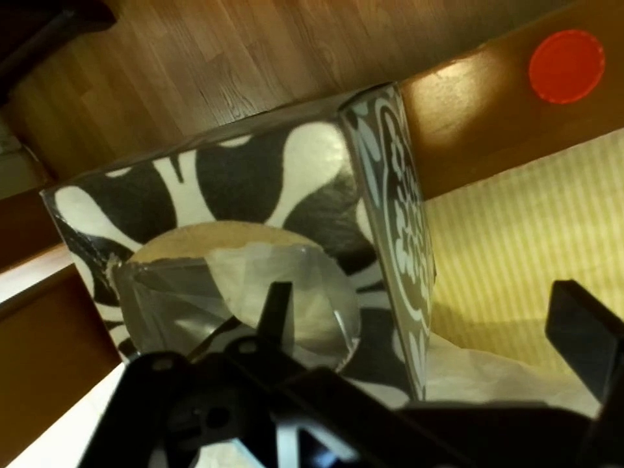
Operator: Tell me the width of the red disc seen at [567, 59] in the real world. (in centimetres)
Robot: Around 3.3cm across.
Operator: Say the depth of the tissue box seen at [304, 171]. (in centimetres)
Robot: It's about 13.4cm away.
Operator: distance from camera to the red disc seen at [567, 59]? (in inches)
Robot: Close to 8.6in.
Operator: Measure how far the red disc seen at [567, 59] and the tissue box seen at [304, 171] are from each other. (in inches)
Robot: ~6.1in
